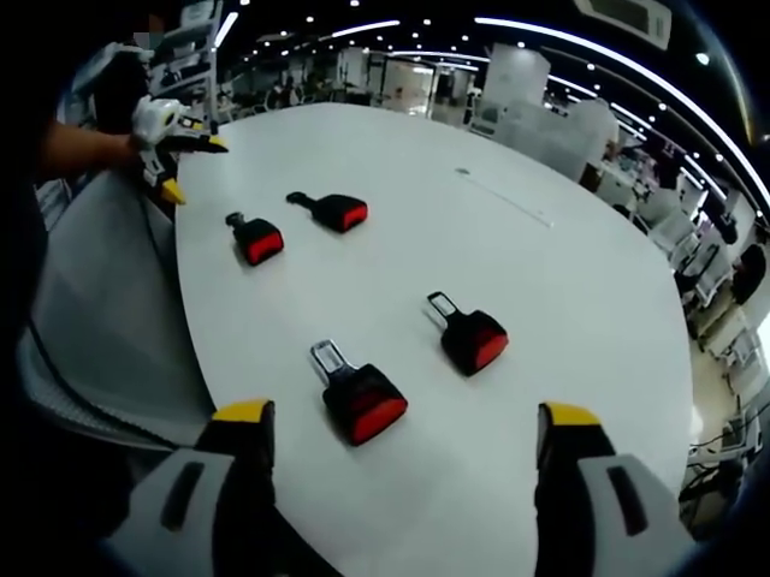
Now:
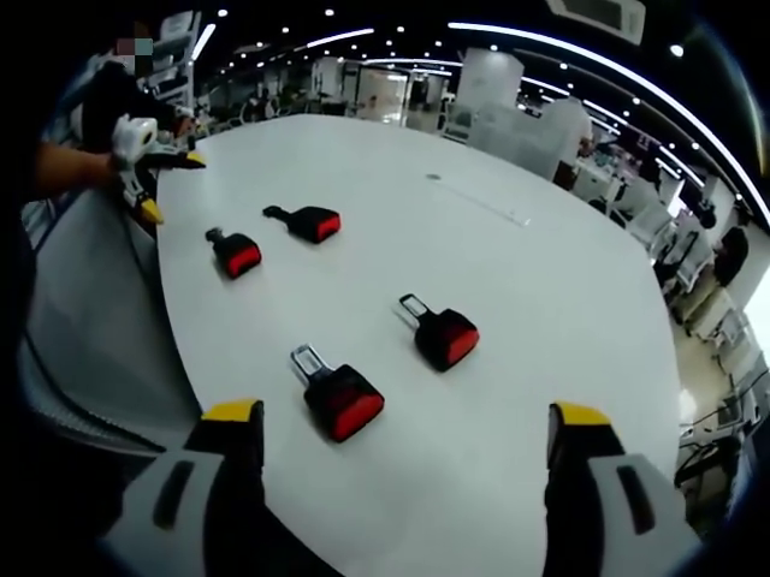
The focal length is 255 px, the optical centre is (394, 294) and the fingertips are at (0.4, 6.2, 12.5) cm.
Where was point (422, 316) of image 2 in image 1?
[451, 316]
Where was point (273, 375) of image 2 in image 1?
[291, 371]
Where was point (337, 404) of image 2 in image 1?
[357, 406]
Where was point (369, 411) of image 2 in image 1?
[391, 415]
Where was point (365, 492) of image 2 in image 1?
[379, 497]
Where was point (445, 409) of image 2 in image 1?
[469, 415]
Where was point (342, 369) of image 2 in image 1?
[365, 369]
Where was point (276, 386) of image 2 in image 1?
[293, 383]
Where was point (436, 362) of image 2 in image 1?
[463, 365]
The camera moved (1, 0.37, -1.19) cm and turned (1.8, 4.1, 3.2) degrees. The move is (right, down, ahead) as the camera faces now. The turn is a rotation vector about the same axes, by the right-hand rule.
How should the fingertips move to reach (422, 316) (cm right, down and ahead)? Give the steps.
Match in image 1: (451, 316)
Lens distortion: small
With the camera's turn undone = (451, 316) rotated by (-1.8, -4.1, -3.2) degrees = (434, 321)
Shift in x = 434 - 422 = 12 px
Pixels from centre = 434 - 394 = 40 px
Depth = (focal length · move right - pixels from centre · move ahead) / shift = (255 · 1 - 40 · (-1.19)) / 12 = (255 - (-47.6)) / 12 = 302.6 / 12 = 25.2 cm
Right of the camera ≈ 2.9 cm
Down from the camera ≈ 2.3 cm
Offset = (right, down, depth) - fingertips = (2.9, 2.3, 25.2) - (0.4, 6.2, 12.5) = (2.5, -3.9, 12.7) cm
Is that point where the fingertips would close? no
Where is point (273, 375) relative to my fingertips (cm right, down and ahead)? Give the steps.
Match in image 1: (291, 371)
Lens distortion: too large to triangulate
Estimated depth ≈ 19.8 cm
Right of the camera ≈ -10.6 cm
Down from the camera ≈ 7.2 cm
Offset = (right, down, depth) - fingertips = (-10.6, 7.2, 19.8) - (0.4, 6.2, 12.5) = (-11.0, 1.0, 7.3) cm
Is that point where the fingertips would close? no
